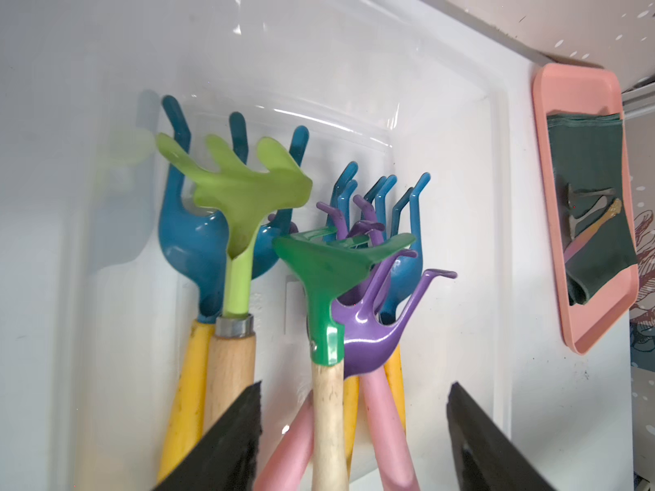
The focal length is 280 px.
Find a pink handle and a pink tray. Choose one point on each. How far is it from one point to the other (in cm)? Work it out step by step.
Pink handle: pixel (393, 456), depth ≈ 18.5 cm
Pink tray: pixel (570, 89), depth ≈ 40.6 cm
Gap in the image plane ≈ 45.3 cm
Depth gap = 40.6 - 18.5 = 22.1 cm
Distance = √(gap in the image plane² + depth gap²) = √(45.3² + 22.1²) = 50.4 cm
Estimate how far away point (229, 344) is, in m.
0.139
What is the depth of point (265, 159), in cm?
13.0
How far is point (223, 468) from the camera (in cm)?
6.9
